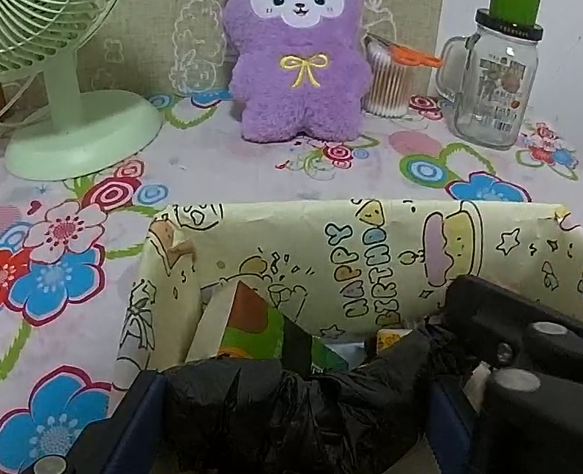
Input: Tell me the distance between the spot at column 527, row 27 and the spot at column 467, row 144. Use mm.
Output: 144 millimeters
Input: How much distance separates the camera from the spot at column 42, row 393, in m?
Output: 0.214 meters
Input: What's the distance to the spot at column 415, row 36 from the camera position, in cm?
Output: 50.7 centimeters
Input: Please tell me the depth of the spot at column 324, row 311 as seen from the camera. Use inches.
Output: 8.3 inches
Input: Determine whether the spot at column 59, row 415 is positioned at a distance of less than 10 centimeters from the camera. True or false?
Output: false
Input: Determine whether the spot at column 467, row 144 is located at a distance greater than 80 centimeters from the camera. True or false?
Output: false
